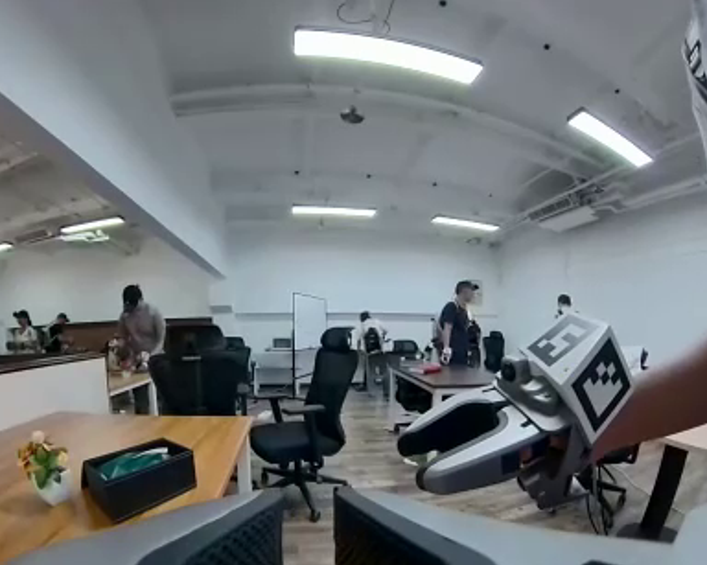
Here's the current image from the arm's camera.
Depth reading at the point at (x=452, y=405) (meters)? 0.25 m.
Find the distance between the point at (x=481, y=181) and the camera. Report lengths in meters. 4.55 m.
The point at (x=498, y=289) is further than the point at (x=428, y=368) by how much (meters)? 3.65 m.
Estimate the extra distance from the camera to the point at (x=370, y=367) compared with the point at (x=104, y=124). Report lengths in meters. 3.17 m.
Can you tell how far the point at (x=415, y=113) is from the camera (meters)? 3.08 m.
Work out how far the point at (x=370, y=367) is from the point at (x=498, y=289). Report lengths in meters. 3.54 m.
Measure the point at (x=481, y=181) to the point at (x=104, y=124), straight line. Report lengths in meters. 4.90 m.
